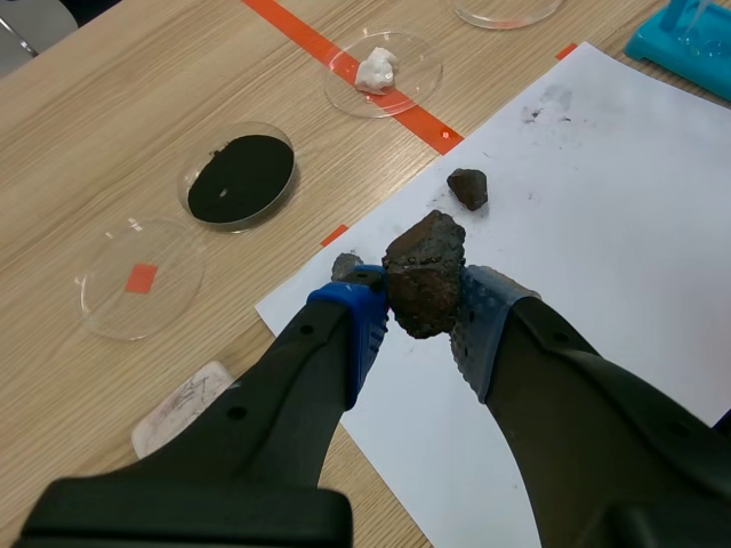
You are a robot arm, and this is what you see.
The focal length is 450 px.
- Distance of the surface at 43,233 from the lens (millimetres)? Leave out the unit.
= 337
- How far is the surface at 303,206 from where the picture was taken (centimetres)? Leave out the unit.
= 30.6
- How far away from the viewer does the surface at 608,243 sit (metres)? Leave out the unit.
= 0.257
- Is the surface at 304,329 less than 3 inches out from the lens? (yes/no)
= No.
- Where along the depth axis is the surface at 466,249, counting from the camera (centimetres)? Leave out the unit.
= 27.1
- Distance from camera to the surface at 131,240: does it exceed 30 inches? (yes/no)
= No.
